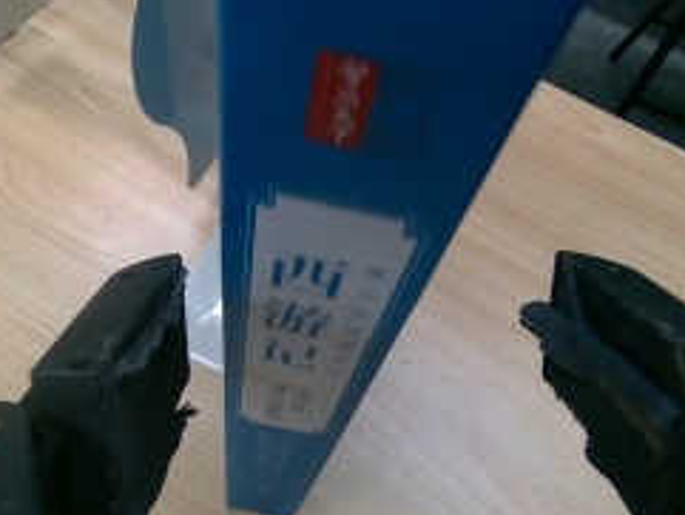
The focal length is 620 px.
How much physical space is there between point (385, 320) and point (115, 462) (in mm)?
49

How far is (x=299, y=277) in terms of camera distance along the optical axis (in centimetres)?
9.4

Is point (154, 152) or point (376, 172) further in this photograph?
point (154, 152)

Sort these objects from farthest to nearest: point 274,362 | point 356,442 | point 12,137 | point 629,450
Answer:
1. point 12,137
2. point 356,442
3. point 274,362
4. point 629,450

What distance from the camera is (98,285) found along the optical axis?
279mm

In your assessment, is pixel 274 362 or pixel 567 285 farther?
pixel 274 362

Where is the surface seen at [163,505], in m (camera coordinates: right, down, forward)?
(-0.070, 0.096, 0.238)

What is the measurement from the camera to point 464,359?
11.50 inches

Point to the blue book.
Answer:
[339, 123]

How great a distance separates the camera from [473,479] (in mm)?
264

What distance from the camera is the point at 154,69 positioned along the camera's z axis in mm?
221

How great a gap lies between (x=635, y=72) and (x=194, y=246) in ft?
4.97

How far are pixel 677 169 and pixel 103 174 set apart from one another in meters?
0.33

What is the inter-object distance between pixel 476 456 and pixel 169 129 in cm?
22.6

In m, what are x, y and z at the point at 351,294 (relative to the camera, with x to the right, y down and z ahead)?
(0.001, 0.006, 0.097)

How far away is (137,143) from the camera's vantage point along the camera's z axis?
12.76 inches

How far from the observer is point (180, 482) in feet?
0.80

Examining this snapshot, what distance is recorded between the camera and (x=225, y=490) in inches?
8.75
